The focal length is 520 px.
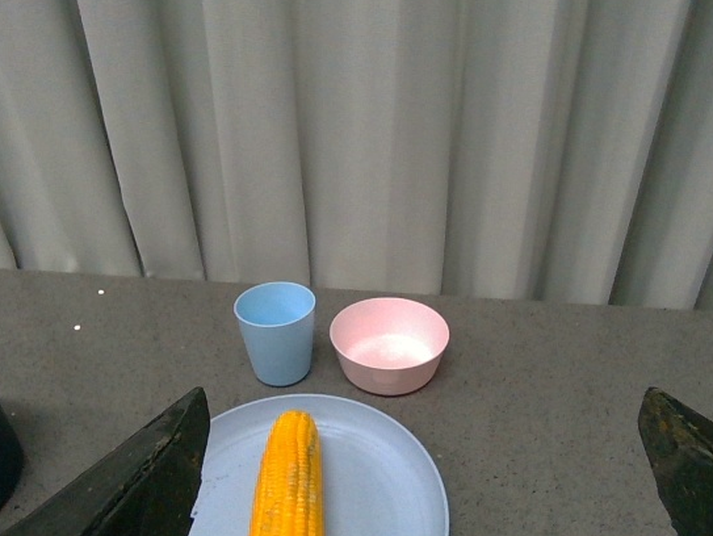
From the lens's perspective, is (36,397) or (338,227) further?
(338,227)

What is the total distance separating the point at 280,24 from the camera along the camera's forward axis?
528 millimetres

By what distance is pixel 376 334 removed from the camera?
0.570 m

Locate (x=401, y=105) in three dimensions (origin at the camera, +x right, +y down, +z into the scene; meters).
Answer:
(0.047, -0.168, 0.546)

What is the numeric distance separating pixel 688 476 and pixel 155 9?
607mm

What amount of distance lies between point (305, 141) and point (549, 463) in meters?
0.416

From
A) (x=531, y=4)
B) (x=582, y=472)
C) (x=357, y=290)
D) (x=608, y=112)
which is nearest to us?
(x=582, y=472)

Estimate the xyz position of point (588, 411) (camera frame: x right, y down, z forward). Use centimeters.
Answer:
(21.7, 13.4, 47.5)

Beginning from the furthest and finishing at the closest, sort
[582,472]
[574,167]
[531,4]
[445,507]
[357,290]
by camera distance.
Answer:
[357,290], [574,167], [531,4], [582,472], [445,507]

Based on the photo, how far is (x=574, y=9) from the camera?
51.0cm

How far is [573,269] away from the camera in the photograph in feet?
2.125

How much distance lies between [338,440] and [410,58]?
0.372 metres

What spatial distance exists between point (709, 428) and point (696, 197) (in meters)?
0.594

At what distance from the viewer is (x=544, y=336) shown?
0.582 meters

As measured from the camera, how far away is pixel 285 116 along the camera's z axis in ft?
1.877

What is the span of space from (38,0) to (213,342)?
1.272 feet

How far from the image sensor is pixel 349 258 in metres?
0.662

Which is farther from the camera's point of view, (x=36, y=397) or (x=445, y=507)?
(x=36, y=397)

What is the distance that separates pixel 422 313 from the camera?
55.6 centimetres

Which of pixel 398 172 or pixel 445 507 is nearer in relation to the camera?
pixel 445 507

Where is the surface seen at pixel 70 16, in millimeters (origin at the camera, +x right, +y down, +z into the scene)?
(-298, -262, 556)

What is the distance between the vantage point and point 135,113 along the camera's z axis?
22.44 inches

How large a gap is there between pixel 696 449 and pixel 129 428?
1.581 feet
